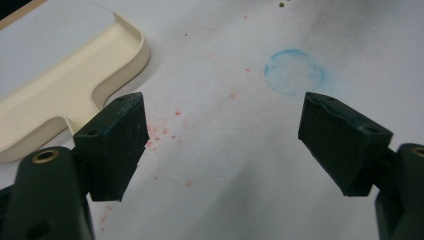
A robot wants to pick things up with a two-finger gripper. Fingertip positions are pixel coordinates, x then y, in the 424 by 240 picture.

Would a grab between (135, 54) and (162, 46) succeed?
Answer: Yes

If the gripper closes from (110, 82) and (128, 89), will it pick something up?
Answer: Yes

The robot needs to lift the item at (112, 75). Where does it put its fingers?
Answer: [[123, 50], [162, 33]]

